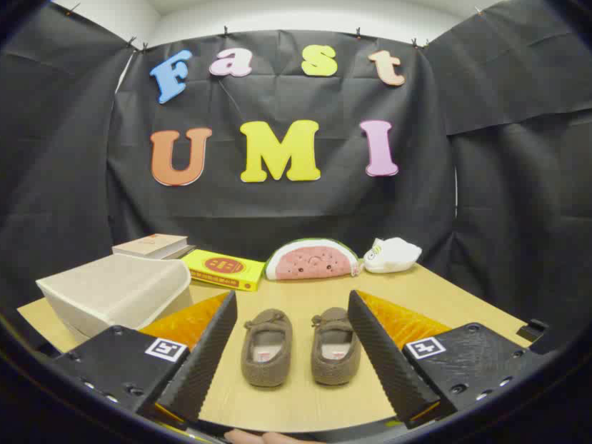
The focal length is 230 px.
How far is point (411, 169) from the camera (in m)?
1.046
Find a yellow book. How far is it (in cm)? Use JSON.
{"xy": [223, 270], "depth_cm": 63.6}
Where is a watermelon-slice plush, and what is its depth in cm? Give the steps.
Location: (313, 260)
Opposite edges: (268, 261), (356, 256)
Span in pixels = √((356 − 268)² + (261 − 256)²) = 88 px
True span ≈ 28.3 cm
Depth = focal length × true span ÷ span in pixels = 230 × 28.3 ÷ 88 = 74.0 cm
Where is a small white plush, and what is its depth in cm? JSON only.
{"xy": [393, 254], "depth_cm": 68.0}
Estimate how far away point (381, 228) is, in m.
1.051
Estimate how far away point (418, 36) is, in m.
1.065
